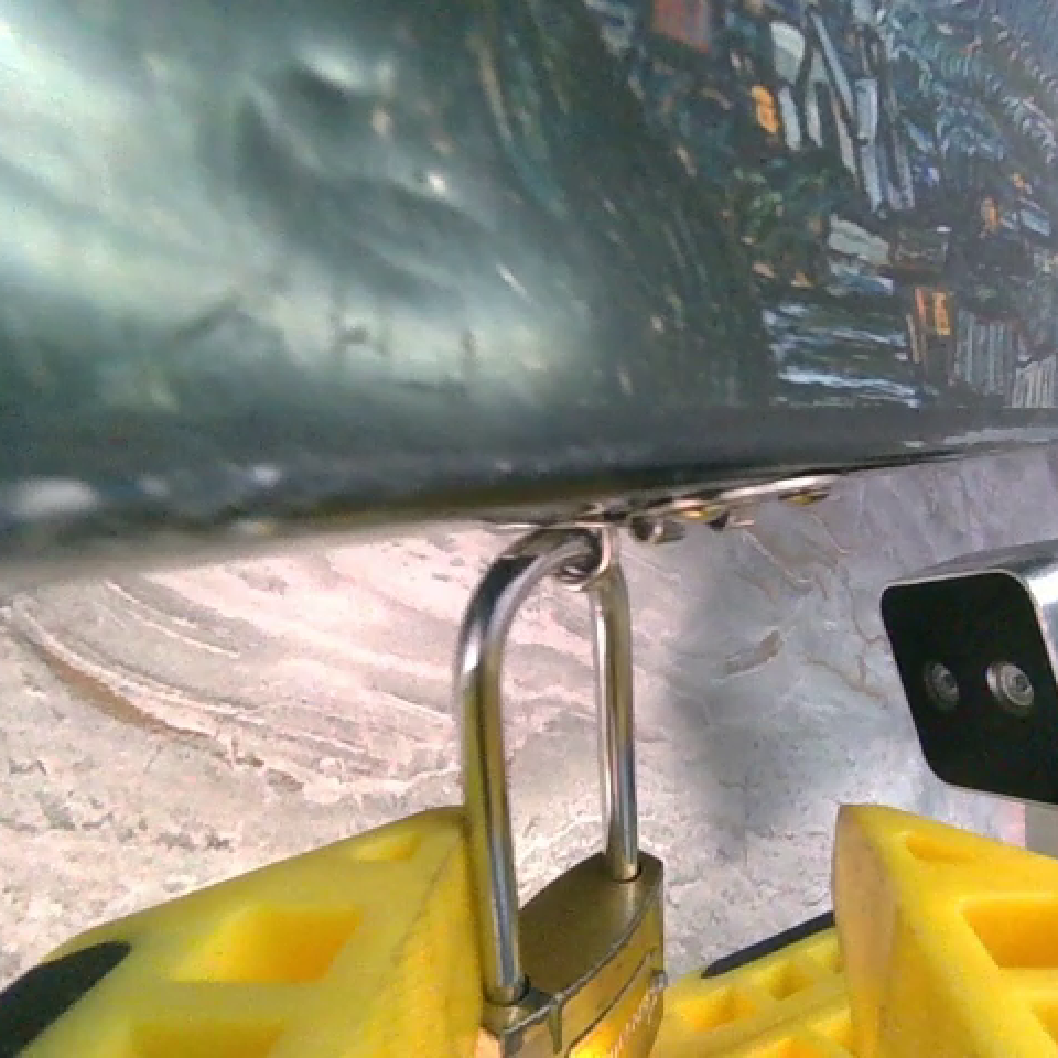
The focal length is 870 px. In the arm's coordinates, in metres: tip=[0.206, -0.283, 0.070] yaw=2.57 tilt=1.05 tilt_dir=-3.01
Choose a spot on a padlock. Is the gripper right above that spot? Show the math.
Padlock: pixel (583, 953)
Spot straight below the gripper: (347, 797)
Offset right in the image: about -0.004 m
Offset up in the image: about -0.011 m
Image right, in the arm's axes = (cos(yaw), sin(yaw)) = (cos(2.57), sin(2.57)) = (-0.841, 0.541)
Image up, in the arm's axes = (-sin(yaw), cos(yaw)) = (-0.541, -0.841)
Move = offset right * image right + offset up * image up = -0.004 * (-0.841, 0.541) + (-0.011) * (-0.541, -0.841) = (0.009, 0.007) m
New position = tip + move = (0.206, -0.283) + (0.009, 0.007) = (0.215, -0.276) m
Distance to move = sqrt(0.009^2 + 0.007^2) = 0.011 m
Lined up (within 0.02 m)? 0.011 < 0.02, so yes
